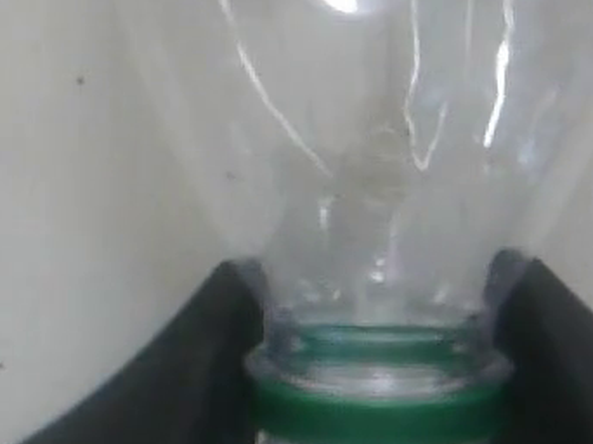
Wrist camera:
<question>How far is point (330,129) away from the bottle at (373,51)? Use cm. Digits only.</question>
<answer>1.5</answer>
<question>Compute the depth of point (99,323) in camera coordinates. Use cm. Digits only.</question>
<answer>14.6</answer>
